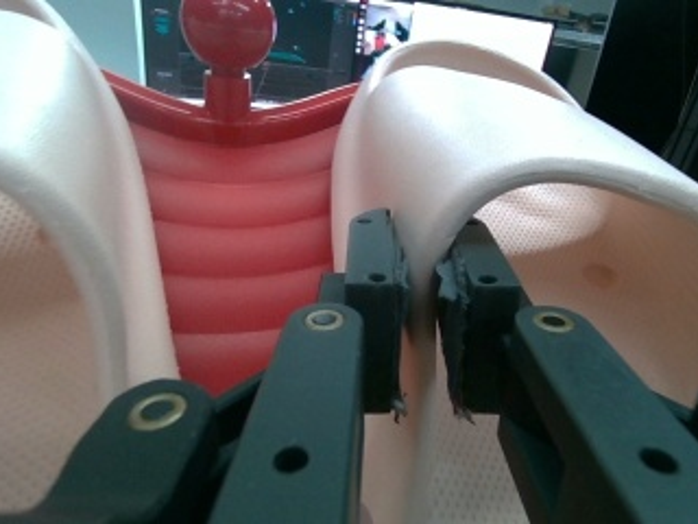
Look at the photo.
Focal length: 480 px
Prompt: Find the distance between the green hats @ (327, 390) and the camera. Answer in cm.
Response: no green hats in view

Prompt: What's the z-distance of the lit computer screen @ (302, 51) from the camera? Answer in cm.
Response: 165.8 centimetres

